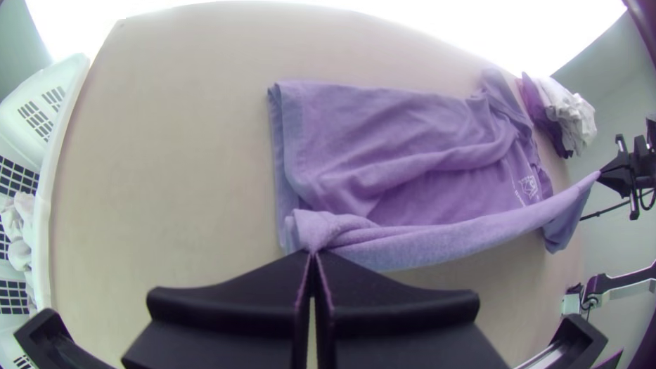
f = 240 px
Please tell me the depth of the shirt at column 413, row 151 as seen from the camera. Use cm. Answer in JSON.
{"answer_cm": 26.9}
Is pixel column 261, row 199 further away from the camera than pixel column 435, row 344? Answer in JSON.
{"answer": true}
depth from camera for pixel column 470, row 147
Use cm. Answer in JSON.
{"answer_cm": 29.1}
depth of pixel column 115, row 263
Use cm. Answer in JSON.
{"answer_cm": 14.9}
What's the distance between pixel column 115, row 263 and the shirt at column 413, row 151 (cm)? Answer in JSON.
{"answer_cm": 33.5}
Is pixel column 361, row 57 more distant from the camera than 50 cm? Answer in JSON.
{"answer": false}
